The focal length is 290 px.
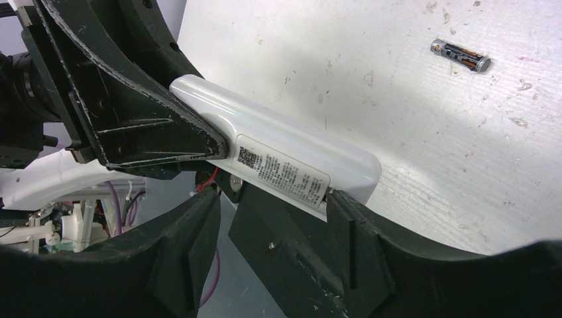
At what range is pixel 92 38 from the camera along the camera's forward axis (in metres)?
0.151

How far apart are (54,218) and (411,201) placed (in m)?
1.479

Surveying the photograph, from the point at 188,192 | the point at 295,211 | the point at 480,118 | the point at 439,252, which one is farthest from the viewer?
the point at 188,192

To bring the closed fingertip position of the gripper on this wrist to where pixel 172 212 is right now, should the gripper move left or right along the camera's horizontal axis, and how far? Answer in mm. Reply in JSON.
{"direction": "left", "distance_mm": 36}

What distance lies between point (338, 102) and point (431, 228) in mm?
146

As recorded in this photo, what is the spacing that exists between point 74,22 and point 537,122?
278mm

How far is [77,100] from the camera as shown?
163mm

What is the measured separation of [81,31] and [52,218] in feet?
4.692

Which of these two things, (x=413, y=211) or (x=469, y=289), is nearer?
(x=469, y=289)

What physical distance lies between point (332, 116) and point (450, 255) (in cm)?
24.9

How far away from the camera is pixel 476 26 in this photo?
0.680 ft

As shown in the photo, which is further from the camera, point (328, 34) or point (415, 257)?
point (328, 34)

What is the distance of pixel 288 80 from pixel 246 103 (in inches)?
8.01

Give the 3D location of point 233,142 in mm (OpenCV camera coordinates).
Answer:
(-25, -9, 161)

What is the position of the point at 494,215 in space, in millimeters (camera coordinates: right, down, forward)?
(150, 40, 197)

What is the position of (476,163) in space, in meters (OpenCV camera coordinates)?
(0.143, 0.003, 0.206)

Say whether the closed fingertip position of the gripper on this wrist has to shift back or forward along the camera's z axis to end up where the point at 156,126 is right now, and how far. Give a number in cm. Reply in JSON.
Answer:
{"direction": "forward", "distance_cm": 2.0}

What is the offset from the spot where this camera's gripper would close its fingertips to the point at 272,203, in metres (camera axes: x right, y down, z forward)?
(-0.005, 0.038, 0.218)

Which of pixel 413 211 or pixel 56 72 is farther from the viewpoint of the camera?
pixel 413 211

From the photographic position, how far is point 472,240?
0.206 metres

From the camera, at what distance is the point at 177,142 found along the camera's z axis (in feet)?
0.555

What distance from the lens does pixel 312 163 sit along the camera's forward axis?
0.147 meters

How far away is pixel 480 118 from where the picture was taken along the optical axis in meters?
0.204

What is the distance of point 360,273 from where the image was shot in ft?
0.307

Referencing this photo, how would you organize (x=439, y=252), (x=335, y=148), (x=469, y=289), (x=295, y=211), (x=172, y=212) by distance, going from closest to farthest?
1. (x=469, y=289)
2. (x=439, y=252)
3. (x=172, y=212)
4. (x=335, y=148)
5. (x=295, y=211)

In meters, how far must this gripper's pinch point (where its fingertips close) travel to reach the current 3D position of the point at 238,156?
0.031

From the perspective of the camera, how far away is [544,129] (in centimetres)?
18.0
